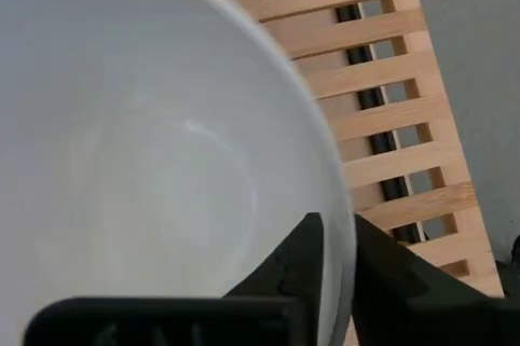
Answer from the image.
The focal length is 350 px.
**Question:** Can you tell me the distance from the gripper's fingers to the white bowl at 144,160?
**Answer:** 0.084 m

